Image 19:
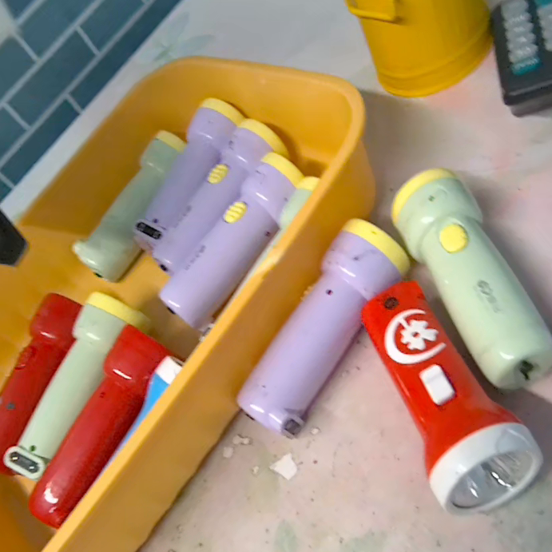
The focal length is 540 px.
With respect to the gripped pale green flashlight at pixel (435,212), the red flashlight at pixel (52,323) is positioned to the left in the frame.
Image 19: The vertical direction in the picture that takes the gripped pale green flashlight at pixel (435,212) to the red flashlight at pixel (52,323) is down.
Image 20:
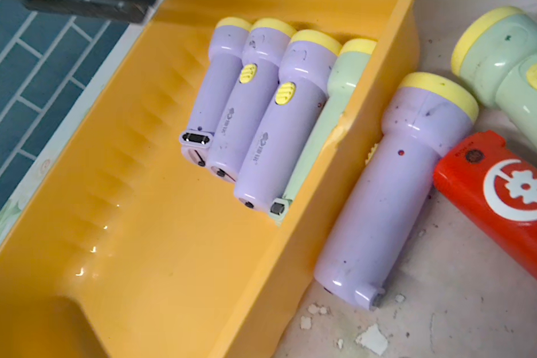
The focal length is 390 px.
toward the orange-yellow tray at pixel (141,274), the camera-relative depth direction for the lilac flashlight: farther
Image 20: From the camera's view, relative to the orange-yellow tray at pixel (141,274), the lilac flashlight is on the right.
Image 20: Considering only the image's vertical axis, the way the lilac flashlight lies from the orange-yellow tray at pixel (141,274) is up.
